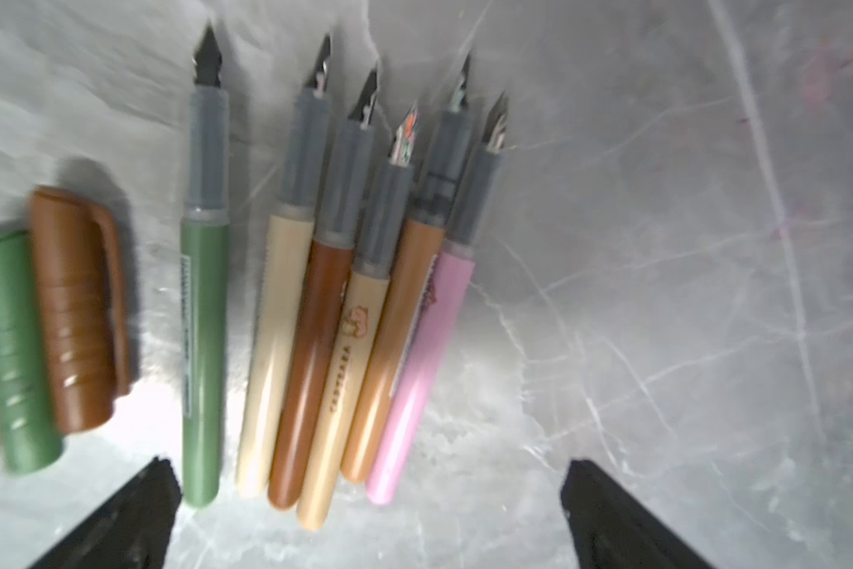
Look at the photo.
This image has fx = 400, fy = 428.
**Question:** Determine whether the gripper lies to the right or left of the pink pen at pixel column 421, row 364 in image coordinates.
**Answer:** Left

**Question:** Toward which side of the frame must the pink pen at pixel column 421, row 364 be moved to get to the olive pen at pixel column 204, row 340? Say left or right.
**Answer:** Left

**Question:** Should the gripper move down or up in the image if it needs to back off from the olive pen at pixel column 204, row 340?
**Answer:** Down

